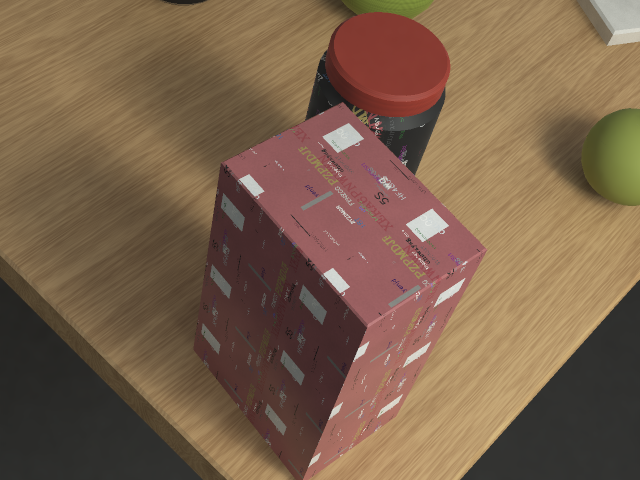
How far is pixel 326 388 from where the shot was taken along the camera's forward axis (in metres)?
0.428

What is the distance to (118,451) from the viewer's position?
3.855 ft

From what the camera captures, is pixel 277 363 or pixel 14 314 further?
pixel 14 314

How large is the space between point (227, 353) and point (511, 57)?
1.123 feet

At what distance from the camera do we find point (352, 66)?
18.85 inches

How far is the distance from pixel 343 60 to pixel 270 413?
0.578 ft

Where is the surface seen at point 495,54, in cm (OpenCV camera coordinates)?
(12.6, -13.4, 71.7)

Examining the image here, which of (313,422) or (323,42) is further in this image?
(323,42)

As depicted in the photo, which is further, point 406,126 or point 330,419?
point 406,126

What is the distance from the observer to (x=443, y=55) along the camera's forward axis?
0.495 meters

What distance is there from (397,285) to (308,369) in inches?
2.72

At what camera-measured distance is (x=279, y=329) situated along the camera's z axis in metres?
0.438

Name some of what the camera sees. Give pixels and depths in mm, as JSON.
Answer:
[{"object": "box", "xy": [326, 286], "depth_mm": 386}]

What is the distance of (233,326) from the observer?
1.568 ft

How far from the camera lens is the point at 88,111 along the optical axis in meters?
0.620

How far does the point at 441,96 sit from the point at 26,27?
30.2 cm

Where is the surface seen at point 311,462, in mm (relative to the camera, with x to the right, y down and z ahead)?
(-4, 108, 481)

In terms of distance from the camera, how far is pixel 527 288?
60.1 centimetres
